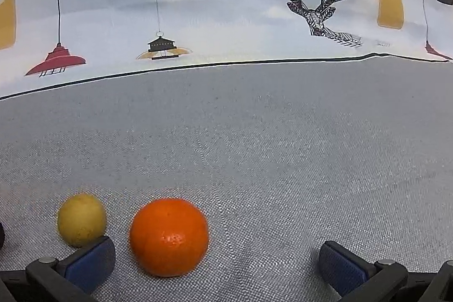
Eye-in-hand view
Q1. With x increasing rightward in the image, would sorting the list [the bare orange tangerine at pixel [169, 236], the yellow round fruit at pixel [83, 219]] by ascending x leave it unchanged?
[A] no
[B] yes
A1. [A]

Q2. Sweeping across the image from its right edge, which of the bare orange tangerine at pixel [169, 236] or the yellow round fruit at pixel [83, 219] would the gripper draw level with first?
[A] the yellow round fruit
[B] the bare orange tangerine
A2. [B]

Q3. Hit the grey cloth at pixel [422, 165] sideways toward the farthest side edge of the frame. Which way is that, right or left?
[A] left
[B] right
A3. [A]

